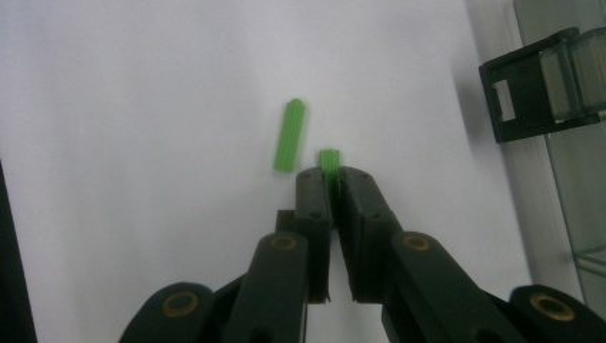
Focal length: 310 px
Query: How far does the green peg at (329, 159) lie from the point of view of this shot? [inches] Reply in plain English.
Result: The camera is separated from the green peg at (329, 159) by 4.3 inches.
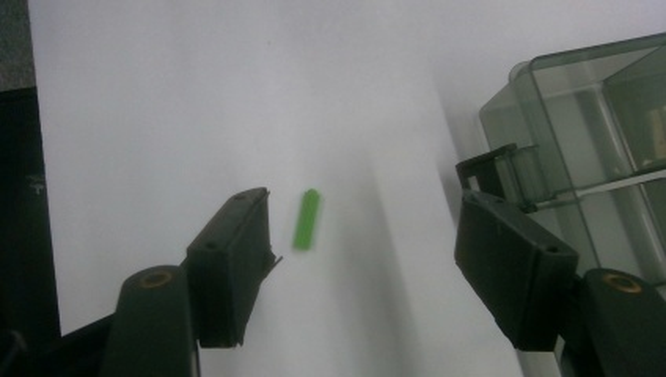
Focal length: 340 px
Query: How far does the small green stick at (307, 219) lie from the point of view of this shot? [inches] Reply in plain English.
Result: The camera is separated from the small green stick at (307, 219) by 5.6 inches.
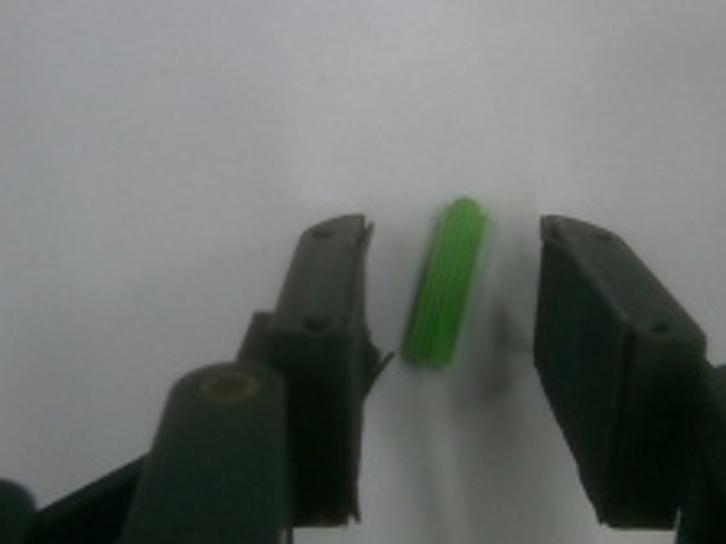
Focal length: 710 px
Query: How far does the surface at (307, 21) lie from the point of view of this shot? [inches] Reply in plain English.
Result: The camera is separated from the surface at (307, 21) by 4.4 inches.
